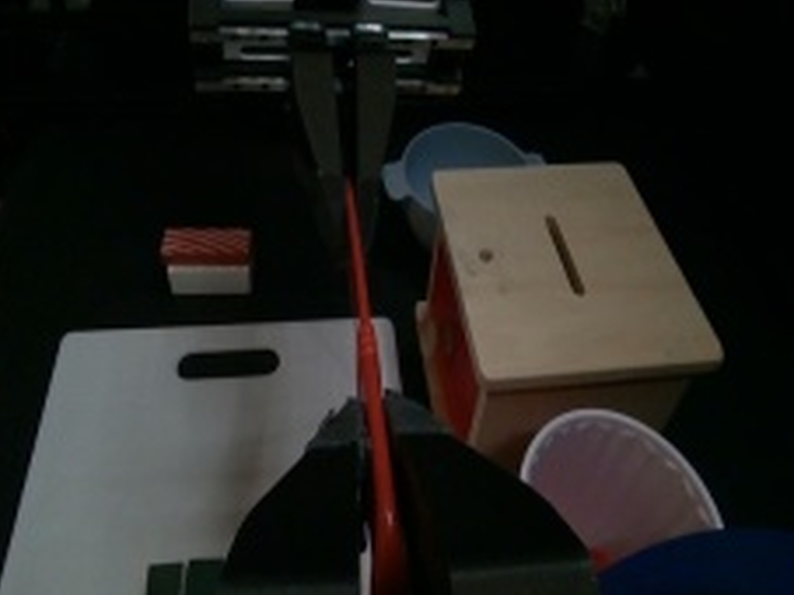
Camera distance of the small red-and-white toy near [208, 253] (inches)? 18 in
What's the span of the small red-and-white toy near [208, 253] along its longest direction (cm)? 7 cm
